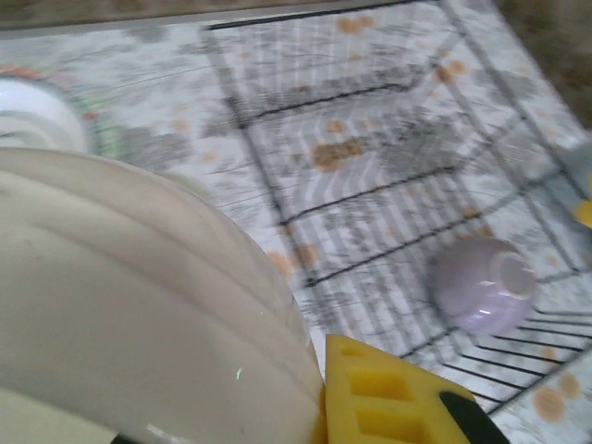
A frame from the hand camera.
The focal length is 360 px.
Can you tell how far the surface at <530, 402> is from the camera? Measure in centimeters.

41.6 centimeters

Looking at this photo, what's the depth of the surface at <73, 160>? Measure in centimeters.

7.3 centimeters

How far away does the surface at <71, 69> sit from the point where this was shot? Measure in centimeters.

45.8 centimeters

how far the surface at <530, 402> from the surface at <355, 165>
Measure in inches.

14.0 inches

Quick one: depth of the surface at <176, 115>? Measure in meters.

0.464 meters

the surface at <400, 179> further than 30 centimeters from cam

yes

